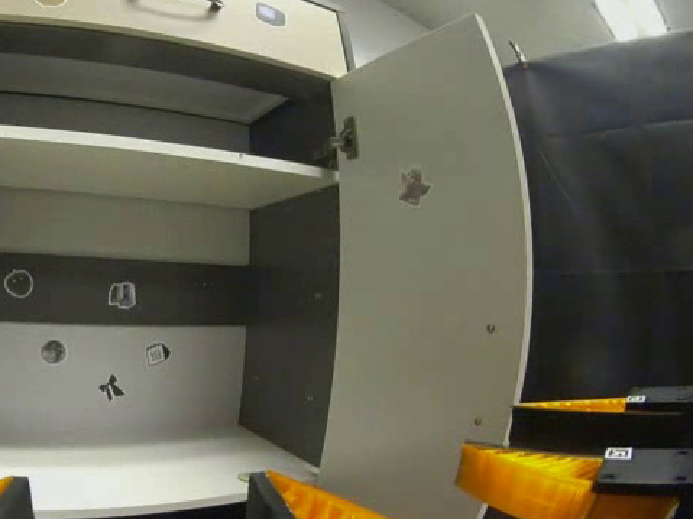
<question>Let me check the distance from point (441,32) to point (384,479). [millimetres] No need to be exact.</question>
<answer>552</answer>
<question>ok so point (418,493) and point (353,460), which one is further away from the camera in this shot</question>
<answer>point (353,460)</answer>
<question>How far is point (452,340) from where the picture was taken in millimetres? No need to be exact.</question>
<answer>442</answer>
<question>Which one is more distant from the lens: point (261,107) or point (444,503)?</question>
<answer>point (261,107)</answer>
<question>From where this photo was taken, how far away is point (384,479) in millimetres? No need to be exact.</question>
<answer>476</answer>
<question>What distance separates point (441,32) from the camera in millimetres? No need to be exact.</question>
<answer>460</answer>
